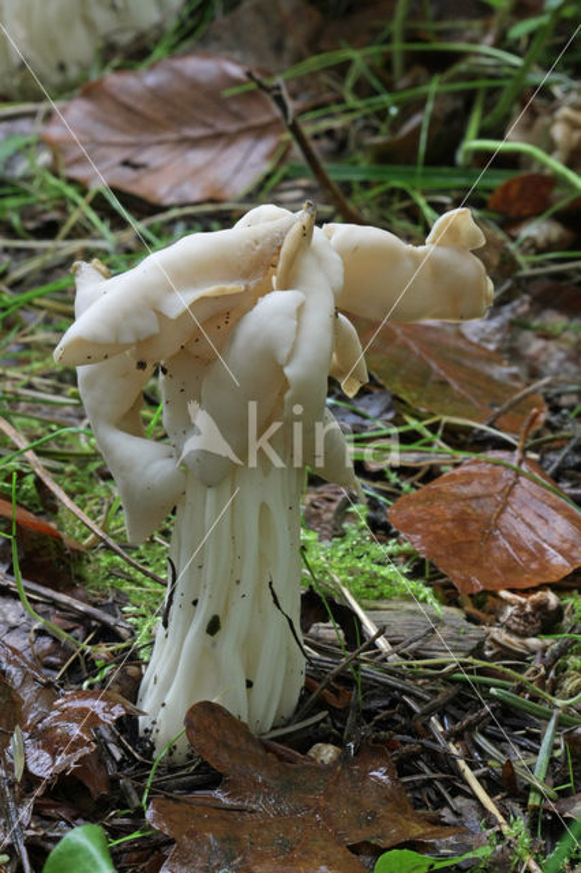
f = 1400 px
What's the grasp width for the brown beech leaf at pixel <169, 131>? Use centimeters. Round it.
around 5 cm
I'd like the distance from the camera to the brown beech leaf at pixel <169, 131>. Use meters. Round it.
around 0.44 m
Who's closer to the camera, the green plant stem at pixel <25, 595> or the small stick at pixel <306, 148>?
the green plant stem
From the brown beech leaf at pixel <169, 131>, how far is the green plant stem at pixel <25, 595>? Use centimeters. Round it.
around 24 cm
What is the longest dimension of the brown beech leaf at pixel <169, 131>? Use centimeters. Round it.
around 8 cm
